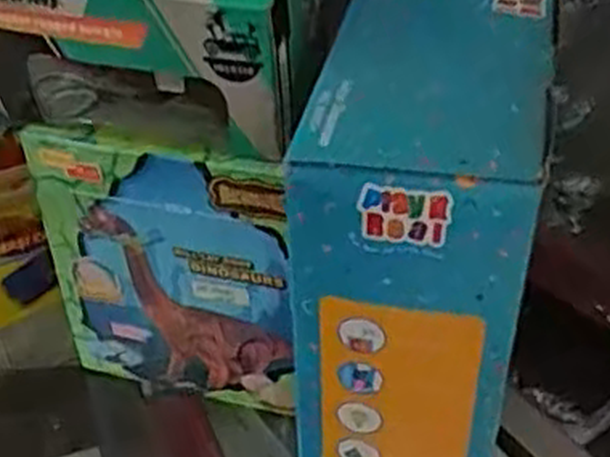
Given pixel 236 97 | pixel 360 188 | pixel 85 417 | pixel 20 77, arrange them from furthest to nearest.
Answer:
1. pixel 85 417
2. pixel 20 77
3. pixel 236 97
4. pixel 360 188

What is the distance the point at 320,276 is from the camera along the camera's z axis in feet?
1.052

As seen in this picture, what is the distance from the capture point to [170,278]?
45.2 centimetres

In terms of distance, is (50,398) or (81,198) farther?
(50,398)

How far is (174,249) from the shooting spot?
17.16 inches

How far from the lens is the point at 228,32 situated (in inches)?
13.86

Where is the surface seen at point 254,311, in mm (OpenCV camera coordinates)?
(-25, 41, 448)

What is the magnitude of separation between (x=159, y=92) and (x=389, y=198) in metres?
0.136

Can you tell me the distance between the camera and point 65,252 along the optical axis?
1.514 ft

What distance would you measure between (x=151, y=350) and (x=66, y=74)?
0.159 metres

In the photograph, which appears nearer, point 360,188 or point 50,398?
point 360,188

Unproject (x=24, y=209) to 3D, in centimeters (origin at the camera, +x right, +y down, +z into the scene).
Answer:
(-15.4, -1.0, 50.4)

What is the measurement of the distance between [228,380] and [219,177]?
13.3cm

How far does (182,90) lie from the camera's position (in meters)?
0.379

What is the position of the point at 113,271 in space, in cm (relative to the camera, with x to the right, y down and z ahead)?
(-9.7, 2.2, 46.1)

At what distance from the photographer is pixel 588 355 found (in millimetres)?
997

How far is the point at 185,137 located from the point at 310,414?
132mm

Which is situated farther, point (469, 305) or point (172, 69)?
point (172, 69)

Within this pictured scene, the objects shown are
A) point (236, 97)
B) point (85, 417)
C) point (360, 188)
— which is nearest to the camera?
point (360, 188)

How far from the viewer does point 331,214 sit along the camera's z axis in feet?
0.983

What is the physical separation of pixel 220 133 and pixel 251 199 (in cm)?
3.2

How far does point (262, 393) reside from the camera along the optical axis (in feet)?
1.583

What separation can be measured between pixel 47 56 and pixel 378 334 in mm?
184
